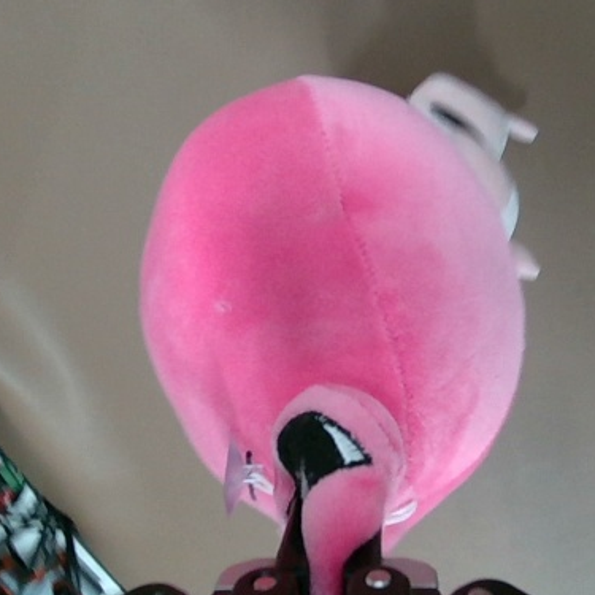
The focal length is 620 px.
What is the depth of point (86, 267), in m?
0.559
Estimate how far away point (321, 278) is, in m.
0.155
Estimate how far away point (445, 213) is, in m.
0.164
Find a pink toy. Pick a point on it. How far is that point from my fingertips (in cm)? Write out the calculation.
Where the fingertips would meet: at (336, 530), depth ~ 16.4 cm
Pink toy: at (332, 308), depth ~ 15.3 cm
Ahead = object depth - fingertip depth = 15.3 - 16.4 = -1.1 cm
Right of the fingertips ~ 0.0 cm
Down from the fingertips ~ -5.9 cm
Straight-line distance = sqrt(ahead**2 + right**2 + down**2) = sqrt((-1.1)**2 + 0.0**2 + (-5.9)**2) = 6.0 cm
